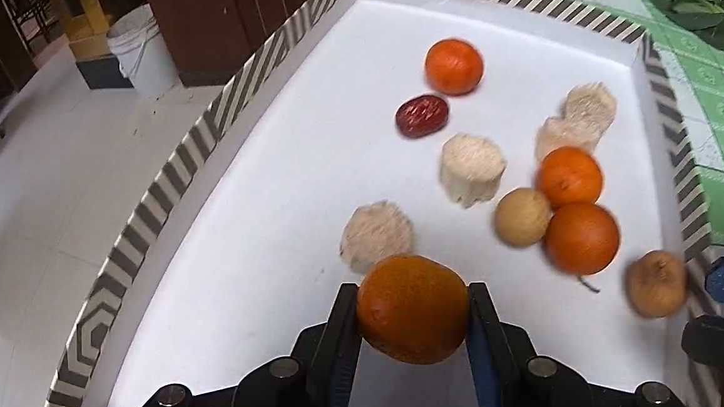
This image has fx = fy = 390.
Which 3D move takes the red date seen at 422,116 to the brown fruit seen at 656,285, stated as camera left/right, up/down and forward/back distances? (in inches)
Answer: right by 3.7 inches, down by 2.9 inches, back by 2.2 inches
Going from the brown fruit seen at 656,285 to the tan round fruit seen at 522,216, what are the camera-frame left/right, up/down and forward/back distances? (in inches)
Answer: left by 2.1 inches, up by 1.1 inches, forward by 0.7 inches
Toward the brown fruit seen at 656,285 in the image: is the white tray seen at 181,173 moved up or down?
Answer: down
To place the tan round fruit seen at 522,216 at the white tray seen at 181,173, which direction across the image would it travel, left or right?
Answer: left
Compared with 0.47 inches, is the tan round fruit seen at 522,216 wider?
Answer: yes
